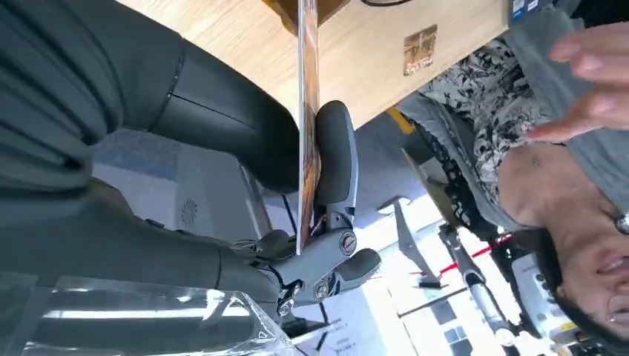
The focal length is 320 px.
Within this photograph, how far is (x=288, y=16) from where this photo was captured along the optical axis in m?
0.237

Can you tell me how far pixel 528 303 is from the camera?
1494 millimetres

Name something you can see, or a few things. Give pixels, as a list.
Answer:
- thin card (305, 82)
